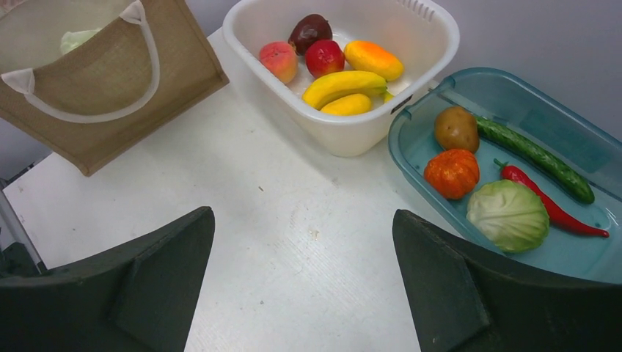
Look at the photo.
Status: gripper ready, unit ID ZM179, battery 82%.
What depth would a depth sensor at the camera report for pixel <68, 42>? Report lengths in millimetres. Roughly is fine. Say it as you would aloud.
five hundred thirty-four millimetres
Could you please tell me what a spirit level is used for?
Checking that surfaces are level.
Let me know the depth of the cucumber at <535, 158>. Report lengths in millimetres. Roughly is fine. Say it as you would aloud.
four hundred ninety-eight millimetres
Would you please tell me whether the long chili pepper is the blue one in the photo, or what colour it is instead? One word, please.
Red
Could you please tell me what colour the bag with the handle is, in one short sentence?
The bag is brown with a pale handle.
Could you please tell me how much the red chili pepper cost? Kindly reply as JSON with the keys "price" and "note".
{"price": null, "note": "Sorry, the price can't be told from the photo."}
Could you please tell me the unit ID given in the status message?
The unit ID is ZM179.
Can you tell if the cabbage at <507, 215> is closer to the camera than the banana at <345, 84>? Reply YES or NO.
YES
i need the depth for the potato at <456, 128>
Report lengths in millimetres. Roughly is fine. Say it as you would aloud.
five hundred four millimetres
